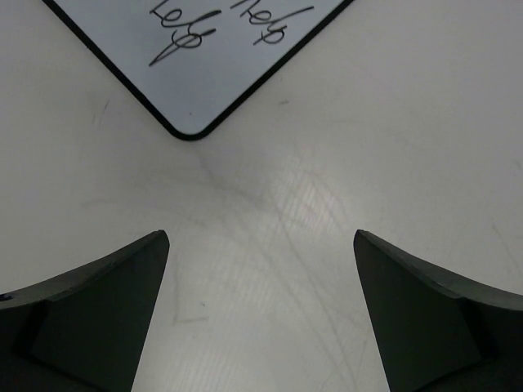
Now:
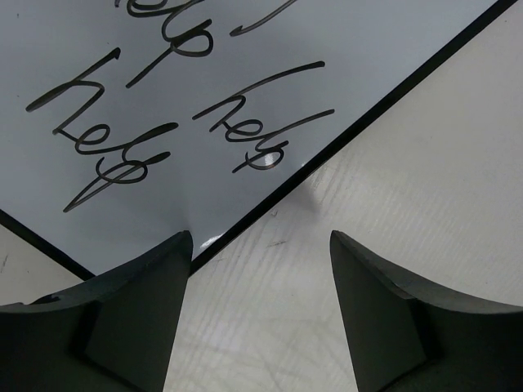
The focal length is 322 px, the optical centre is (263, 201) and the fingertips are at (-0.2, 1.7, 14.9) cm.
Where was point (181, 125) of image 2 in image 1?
[223, 11]
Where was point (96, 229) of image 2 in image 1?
[168, 80]
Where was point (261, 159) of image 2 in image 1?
[270, 37]
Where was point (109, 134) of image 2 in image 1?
[181, 15]
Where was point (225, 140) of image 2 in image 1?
[249, 23]
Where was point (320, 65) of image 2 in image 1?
out of view
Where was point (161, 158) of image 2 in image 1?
[210, 32]
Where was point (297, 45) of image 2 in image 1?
out of view
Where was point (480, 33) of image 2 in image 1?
out of view
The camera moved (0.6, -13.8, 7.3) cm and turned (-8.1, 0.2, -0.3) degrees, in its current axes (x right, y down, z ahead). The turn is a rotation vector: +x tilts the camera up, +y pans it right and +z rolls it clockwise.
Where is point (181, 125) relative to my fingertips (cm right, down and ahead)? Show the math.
Same point in image 1: (223, 11)
Lens distortion: small
Without the rotation = (223, 11) rotated by (8.1, -0.2, 0.3) degrees = (219, -57)
Parallax in y = -57 - 125 = -182 px
Pixels from centre = -57 - 201 = -258 px
Depth = (focal length * move down - pixels from centre * move ahead) / parallax = (322 * (-13.8) - (-258) * 7.3) / (-182) = (-4443.6 - (-1883.4)) / (-182) = -2560.2 / (-182) = 14.1 cm
Right of the camera = (x - centre x) * depth / focal length = (181 - 263) * 14.1 / 322 = -3.6 cm
Down from the camera = (y - centre y) * depth / focal length = (125 - 201) * 14.1 / 322 = -3.3 cm
Offset = (right, down, depth) - fingertips = (-3.6, -3.3, 14.1) - (-0.2, 1.7, 14.9) = (-3.4, -5.0, -0.8) cm
Would closing now pinch that exact spot? no
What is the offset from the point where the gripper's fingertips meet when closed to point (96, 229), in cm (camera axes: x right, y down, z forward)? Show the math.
Same point in image 1: (168, 80)
Lens distortion: small
Without the rotation = (168, 80) rotated by (8.1, -0.2, 0.3) degrees = (161, 24)
Parallax in y = 24 - 229 = -205 px
Pixels from centre = 24 - 201 = -177 px
Depth = (focal length * move down - pixels from centre * move ahead) / parallax = (322 * (-13.8) - (-177) * 7.3) / (-205) = (-4443.6 - (-1292.1)) / (-205) = -3151.5 / (-205) = 15.4 cm
Right of the camera = (x - centre x) * depth / focal length = (96 - 263) * 15.4 / 322 = -8.0 cm
Down from the camera = (y - centre y) * depth / focal length = (229 - 201) * 15.4 / 322 = 1.3 cm
Offset = (right, down, depth) - fingertips = (-8.0, 1.3, 15.4) - (-0.2, 1.7, 14.9) = (-7.8, -0.4, 0.5) cm
Would closing now pinch that exact spot? no
